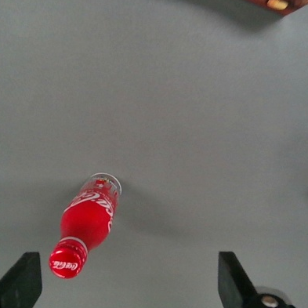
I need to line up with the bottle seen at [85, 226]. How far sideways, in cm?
Left 4.8 centimeters
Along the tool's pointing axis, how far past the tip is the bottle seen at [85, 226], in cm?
12.8 centimeters
